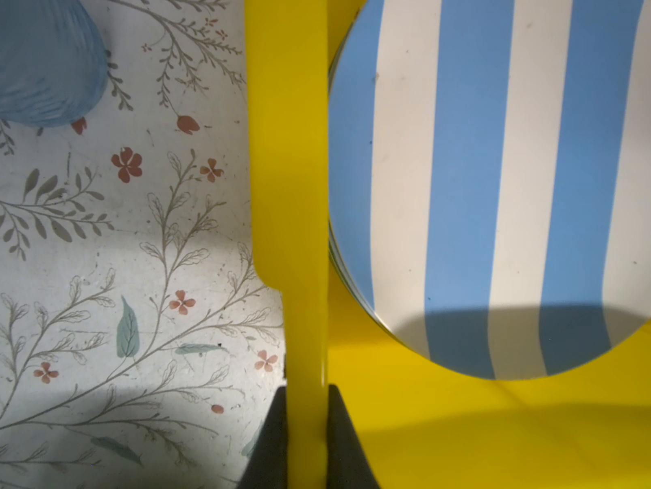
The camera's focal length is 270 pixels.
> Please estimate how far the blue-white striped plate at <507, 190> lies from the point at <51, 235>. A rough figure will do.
~0.24 m.
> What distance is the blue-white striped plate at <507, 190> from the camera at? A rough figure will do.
~0.14 m.
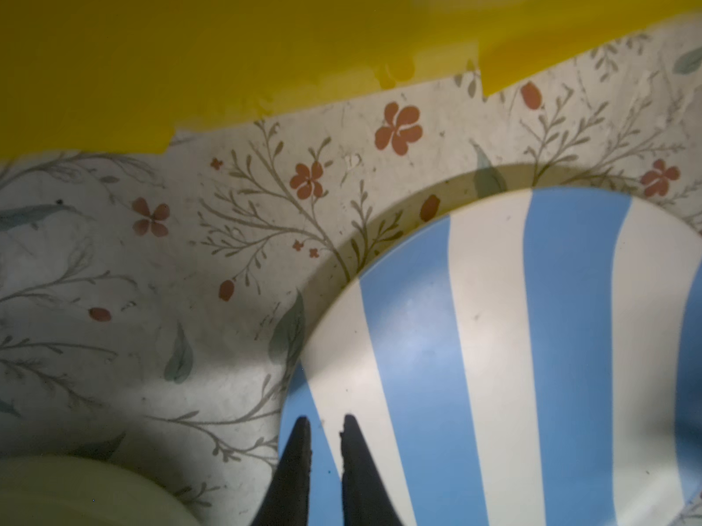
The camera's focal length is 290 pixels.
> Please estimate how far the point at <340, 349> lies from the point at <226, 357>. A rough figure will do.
~0.05 m.
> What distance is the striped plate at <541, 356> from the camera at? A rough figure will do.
~0.13 m.
